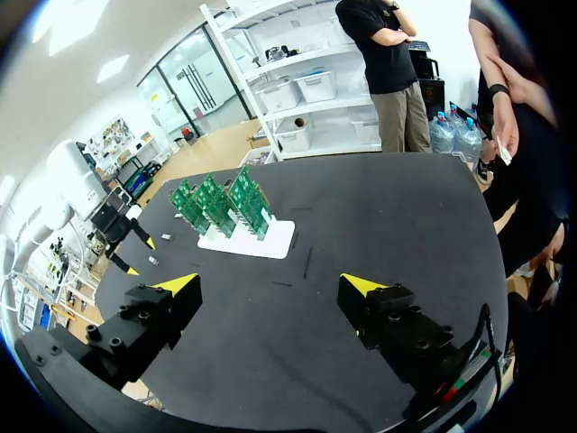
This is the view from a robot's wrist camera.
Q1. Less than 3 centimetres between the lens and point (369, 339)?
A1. no

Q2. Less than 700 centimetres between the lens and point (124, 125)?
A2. yes

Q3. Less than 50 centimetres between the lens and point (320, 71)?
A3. no

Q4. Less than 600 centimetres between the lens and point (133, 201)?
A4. yes

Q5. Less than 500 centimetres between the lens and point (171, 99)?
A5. yes

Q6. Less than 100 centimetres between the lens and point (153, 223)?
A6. yes

